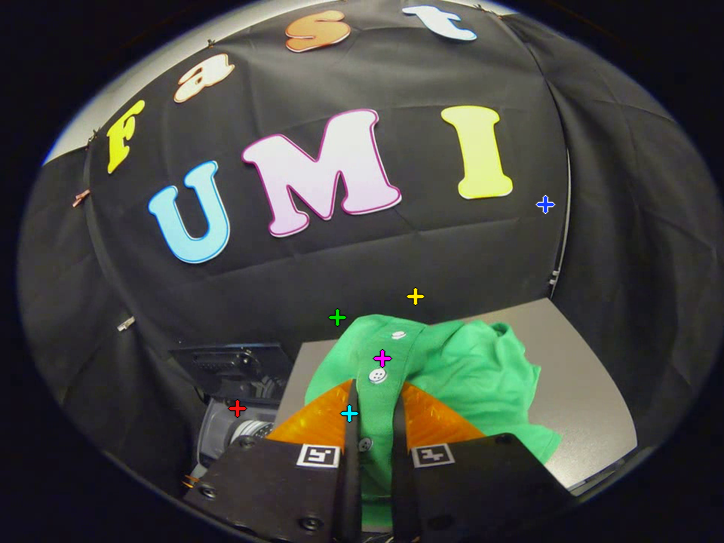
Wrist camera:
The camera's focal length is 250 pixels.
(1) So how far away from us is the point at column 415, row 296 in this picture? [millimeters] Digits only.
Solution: 699
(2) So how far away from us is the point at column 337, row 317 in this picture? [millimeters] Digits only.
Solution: 743
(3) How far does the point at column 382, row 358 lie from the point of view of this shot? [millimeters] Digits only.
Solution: 133
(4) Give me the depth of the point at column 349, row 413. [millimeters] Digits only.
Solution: 93
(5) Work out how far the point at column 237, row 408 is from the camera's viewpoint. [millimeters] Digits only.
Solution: 467
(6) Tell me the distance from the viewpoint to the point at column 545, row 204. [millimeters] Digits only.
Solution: 542
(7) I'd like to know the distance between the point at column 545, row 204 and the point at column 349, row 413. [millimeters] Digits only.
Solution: 755
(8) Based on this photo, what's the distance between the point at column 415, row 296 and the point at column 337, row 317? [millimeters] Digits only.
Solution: 247
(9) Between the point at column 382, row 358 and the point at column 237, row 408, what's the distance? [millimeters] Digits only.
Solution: 571
